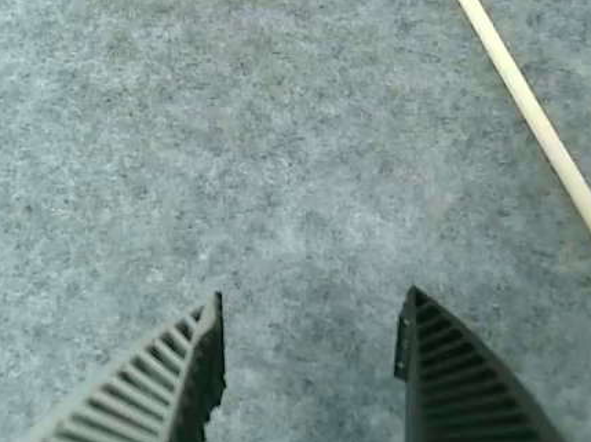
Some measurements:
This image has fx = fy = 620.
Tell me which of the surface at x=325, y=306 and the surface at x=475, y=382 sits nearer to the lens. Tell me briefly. The surface at x=475, y=382 is the nearer one.
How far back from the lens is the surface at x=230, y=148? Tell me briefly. Its depth is about 0.203 meters.
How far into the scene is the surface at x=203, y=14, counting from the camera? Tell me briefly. 0.222 meters, roughly.
